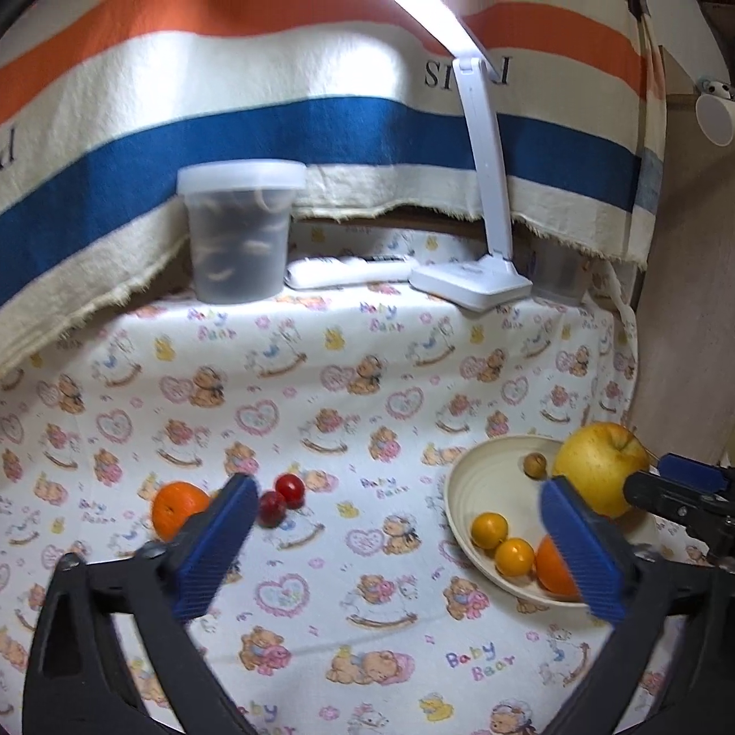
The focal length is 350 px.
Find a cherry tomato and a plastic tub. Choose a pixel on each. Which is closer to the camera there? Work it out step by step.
Cherry tomato: at (290, 485), depth ≈ 25.4 cm
Plastic tub: at (240, 202), depth ≈ 20.1 cm
Depths: 20.1 < 25.4
Closer: plastic tub
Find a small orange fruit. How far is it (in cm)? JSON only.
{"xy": [513, 557], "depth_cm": 20.0}
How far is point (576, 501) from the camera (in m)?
0.088
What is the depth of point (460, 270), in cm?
32.3
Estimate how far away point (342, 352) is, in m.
0.273
